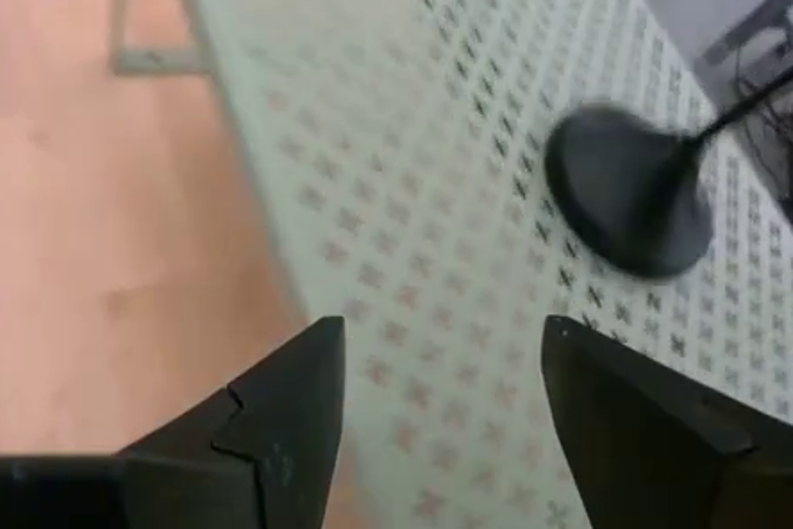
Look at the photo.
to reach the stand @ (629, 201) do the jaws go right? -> Yes.
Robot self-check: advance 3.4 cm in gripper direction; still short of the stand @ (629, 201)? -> Yes.
